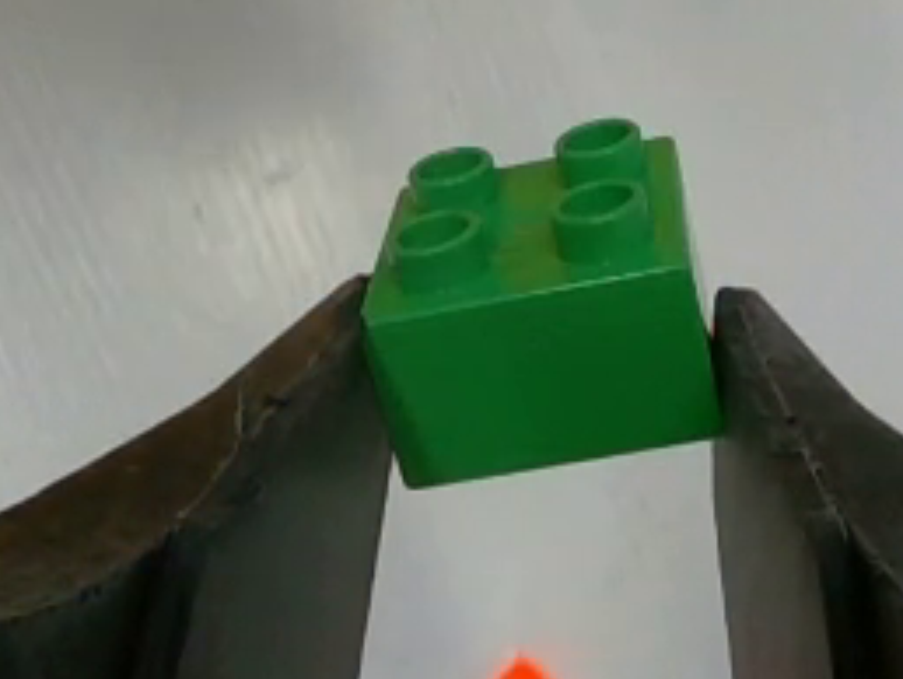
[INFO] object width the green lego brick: 1.2 inches
